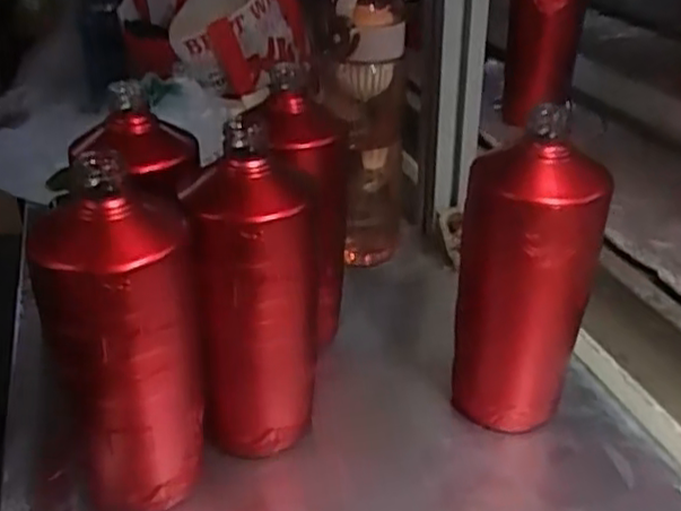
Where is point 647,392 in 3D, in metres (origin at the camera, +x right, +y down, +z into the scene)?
(0.238, 0.107, 0.588)

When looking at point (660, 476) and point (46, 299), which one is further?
point (660, 476)

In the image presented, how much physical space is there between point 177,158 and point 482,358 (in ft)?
0.762

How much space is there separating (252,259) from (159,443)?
0.381ft

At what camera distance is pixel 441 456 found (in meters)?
0.488

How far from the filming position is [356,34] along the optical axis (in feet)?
1.910

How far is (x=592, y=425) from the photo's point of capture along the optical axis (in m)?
0.504

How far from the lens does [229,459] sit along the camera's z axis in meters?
0.477

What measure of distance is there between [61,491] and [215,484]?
92 mm

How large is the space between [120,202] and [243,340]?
0.370 ft

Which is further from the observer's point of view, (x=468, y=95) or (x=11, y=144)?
(x=11, y=144)

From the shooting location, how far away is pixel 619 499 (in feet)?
1.497

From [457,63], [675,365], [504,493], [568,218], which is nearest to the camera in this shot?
[568,218]

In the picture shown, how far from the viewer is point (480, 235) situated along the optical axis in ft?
1.497

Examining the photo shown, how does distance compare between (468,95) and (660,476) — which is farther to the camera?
(468,95)

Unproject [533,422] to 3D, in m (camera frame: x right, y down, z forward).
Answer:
(0.128, 0.111, 0.499)

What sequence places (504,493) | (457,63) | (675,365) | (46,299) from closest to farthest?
(46,299)
(504,493)
(675,365)
(457,63)

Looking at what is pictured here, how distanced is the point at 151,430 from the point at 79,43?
57.4cm

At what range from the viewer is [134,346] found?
363 millimetres

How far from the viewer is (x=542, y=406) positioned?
494mm

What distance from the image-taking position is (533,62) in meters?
0.908

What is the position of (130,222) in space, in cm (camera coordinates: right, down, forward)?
(-10.3, -1.6, 36.2)

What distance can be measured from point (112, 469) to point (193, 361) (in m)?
0.077
